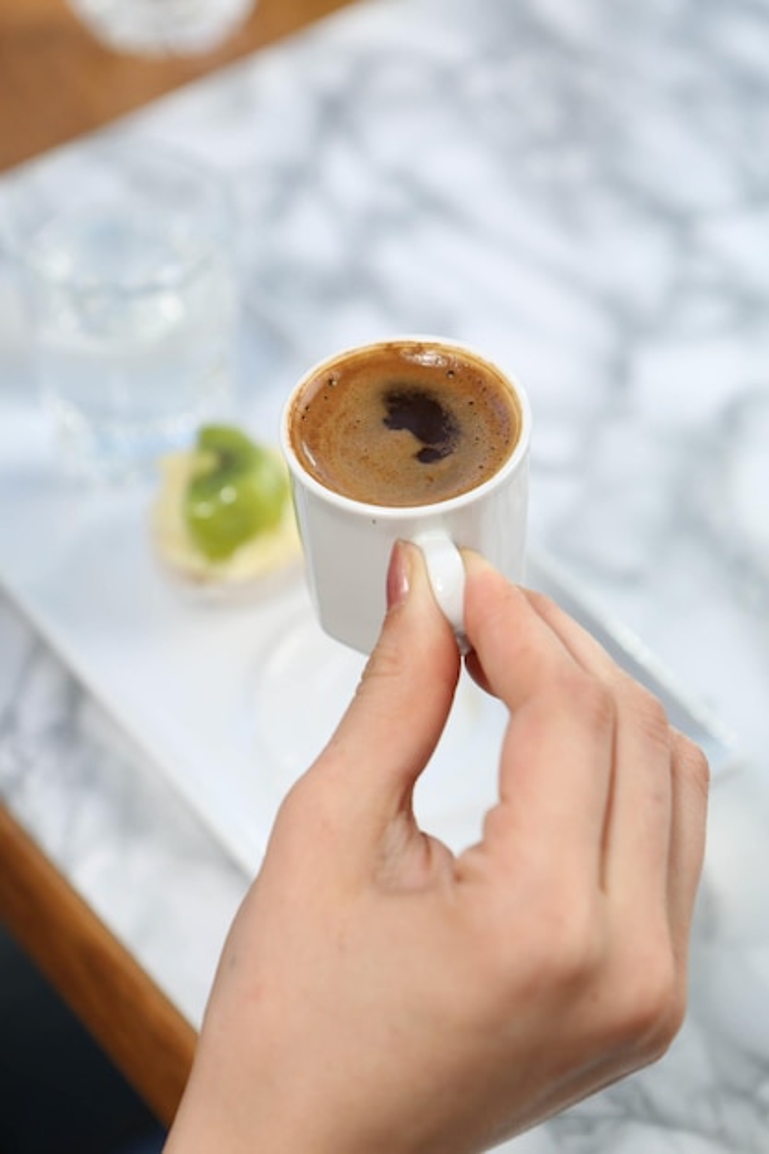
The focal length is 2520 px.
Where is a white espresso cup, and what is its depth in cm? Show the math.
Position in the image: (384, 522)
Edges: (354, 647), (443, 341)
Size in the image = sqrt((443 - 354)**2 + (647 - 341)**2) = 319 px
True size ~ 7.2 cm
Distance = focal length * true size / size in the image = 2520 * 7.2 / 319 = 56.9 cm
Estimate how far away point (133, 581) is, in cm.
70.9
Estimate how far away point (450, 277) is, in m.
0.81
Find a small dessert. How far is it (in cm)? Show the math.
Position in the image: (225, 511)
Edges: (218, 424), (231, 588)
Size in the image = sqrt((231 - 218)**2 + (588 - 424)**2) = 165 px
True size ~ 4.5 cm
Distance = focal length * true size / size in the image = 2520 * 4.5 / 165 = 68.7 cm
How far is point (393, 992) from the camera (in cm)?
48.0
